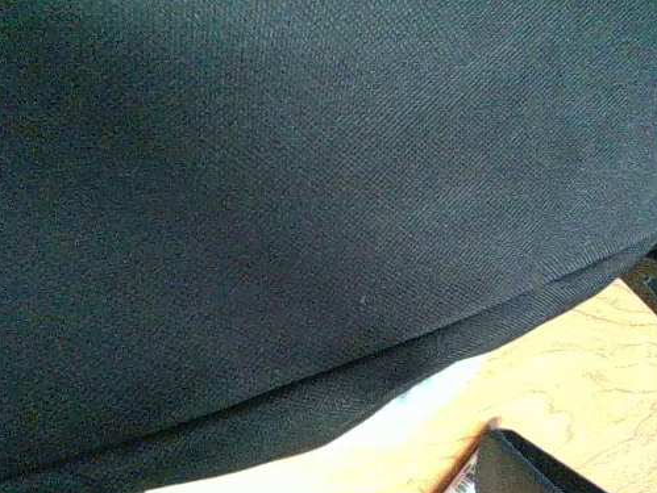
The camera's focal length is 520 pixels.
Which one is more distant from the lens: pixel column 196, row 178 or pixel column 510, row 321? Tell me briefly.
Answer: Looks like pixel column 510, row 321.
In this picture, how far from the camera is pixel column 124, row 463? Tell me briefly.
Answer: Around 2.8in.
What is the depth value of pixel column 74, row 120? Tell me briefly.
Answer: Estimated at 2.6in.
